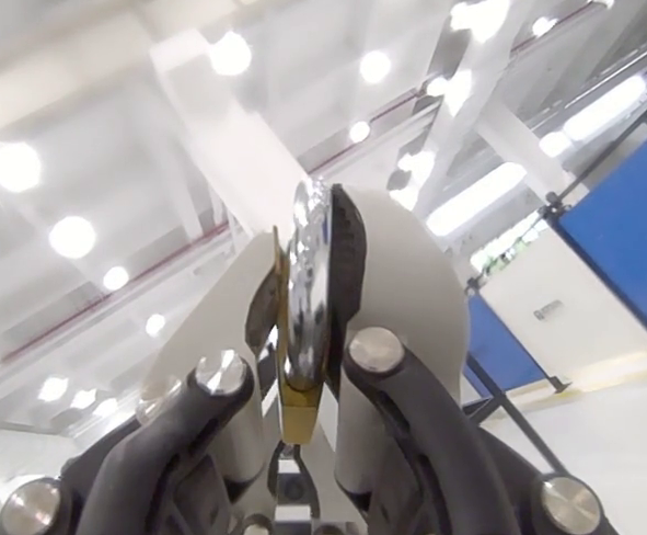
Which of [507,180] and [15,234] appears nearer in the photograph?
[15,234]

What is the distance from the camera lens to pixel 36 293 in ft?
15.939

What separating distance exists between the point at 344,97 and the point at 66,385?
4763 millimetres

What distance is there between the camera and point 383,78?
520.5cm

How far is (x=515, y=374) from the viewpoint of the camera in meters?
4.293

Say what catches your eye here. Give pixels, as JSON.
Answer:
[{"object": "padlock", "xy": [300, 322]}]

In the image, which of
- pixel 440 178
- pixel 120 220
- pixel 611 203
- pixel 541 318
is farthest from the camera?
pixel 440 178

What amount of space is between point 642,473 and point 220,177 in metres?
2.526

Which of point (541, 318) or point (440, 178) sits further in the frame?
point (440, 178)

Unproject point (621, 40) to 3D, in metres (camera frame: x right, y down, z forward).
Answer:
(3.815, -2.902, 6.554)

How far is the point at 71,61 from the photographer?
2935mm

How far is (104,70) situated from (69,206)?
1.691 m

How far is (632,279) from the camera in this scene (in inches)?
118.58

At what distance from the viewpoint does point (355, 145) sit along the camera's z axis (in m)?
5.969

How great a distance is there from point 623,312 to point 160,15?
326.8cm

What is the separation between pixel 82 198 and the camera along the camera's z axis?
427.8 centimetres

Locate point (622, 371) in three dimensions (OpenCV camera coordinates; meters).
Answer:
(1.883, 0.660, 3.352)

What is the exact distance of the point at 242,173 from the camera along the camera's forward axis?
9.571ft
